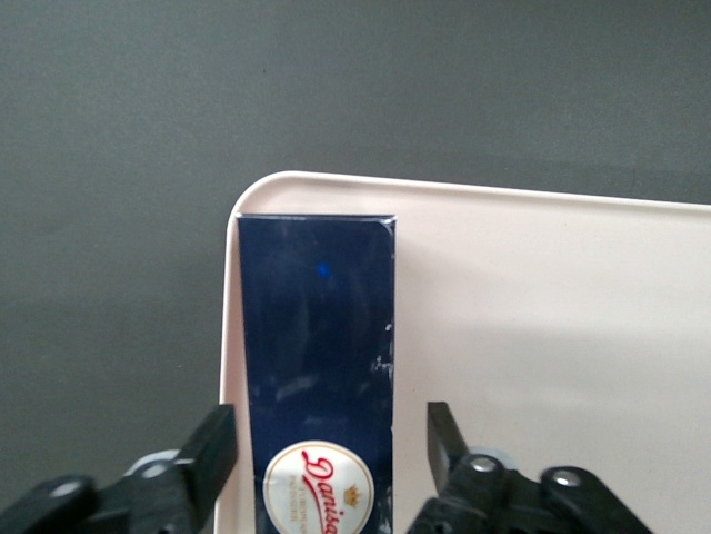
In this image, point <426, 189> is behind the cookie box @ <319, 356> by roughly 8.5 centimetres.
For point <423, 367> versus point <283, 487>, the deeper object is point <423, 367>.
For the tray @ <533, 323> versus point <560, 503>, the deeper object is the tray @ <533, 323>.
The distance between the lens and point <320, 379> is 14.5 centimetres.
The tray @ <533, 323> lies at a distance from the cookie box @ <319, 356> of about 14.4 centimetres.
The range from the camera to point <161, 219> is 23.0 centimetres.
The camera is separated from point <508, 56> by 22.7 centimetres.
